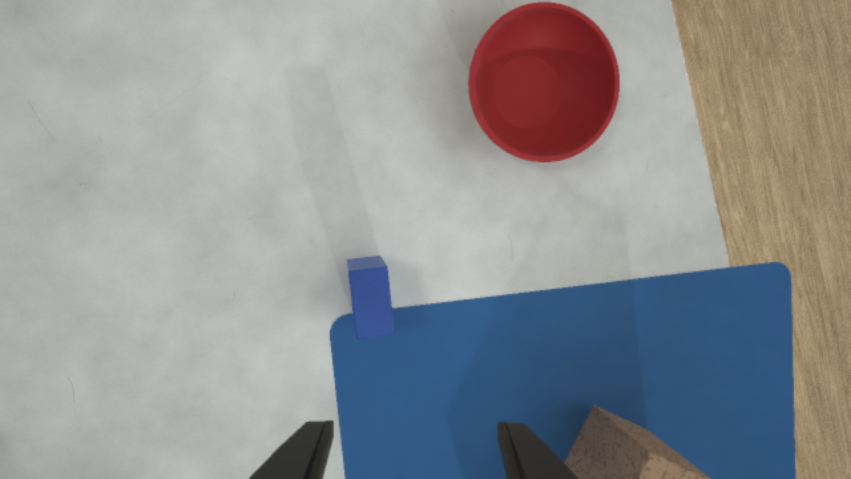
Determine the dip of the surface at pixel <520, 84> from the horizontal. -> 0 deg
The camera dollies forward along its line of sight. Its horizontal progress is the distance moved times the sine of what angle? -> 10 deg
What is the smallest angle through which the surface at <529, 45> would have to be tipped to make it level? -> 40 deg
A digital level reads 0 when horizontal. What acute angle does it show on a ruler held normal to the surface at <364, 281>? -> 90 deg
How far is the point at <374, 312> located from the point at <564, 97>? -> 18.6 centimeters
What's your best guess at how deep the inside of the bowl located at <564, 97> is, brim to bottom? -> 3.3 centimeters
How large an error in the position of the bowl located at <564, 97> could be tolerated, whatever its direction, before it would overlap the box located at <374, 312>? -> 9.6 centimeters
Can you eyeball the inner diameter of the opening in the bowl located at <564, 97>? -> 8.7 centimeters
